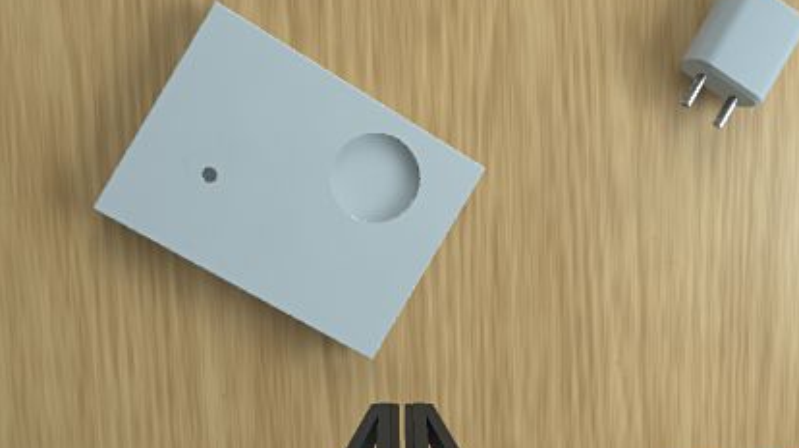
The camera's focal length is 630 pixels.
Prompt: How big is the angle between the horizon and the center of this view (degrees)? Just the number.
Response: 78

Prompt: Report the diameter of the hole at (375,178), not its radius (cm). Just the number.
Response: 3.9

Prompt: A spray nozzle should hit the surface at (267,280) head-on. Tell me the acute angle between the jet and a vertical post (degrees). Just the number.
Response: 0

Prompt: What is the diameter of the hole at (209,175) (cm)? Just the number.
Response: 0.7

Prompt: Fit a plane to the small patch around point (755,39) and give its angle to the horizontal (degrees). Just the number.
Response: 0

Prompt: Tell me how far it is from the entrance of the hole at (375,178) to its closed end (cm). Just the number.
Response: 0.4

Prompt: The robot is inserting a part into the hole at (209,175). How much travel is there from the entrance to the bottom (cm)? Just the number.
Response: 0.5

